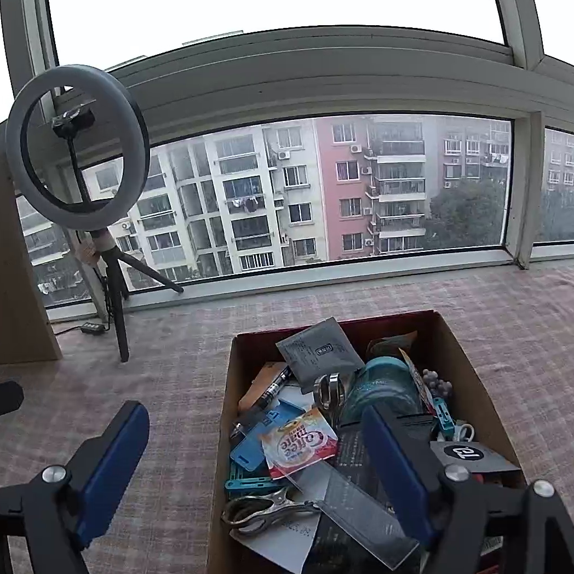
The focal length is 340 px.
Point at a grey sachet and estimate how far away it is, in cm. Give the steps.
Position in the image: (321, 352)
Edge pixels: (290, 369), (349, 341)
Span in the image = sqrt((349 - 290)^2 + (369 - 341)^2) = 65 px
Actual span ≈ 7.2 cm
Distance = focal length * actual span / span in the image = 340 * 7.2 / 65 = 37.7 cm
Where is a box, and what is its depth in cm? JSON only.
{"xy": [220, 497], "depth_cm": 24.5}
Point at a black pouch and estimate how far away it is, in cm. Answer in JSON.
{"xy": [332, 554], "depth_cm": 17.6}
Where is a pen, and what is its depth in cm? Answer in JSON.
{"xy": [275, 386], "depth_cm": 34.4}
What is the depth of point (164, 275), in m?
0.675
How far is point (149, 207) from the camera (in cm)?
59.4
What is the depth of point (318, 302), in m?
0.582
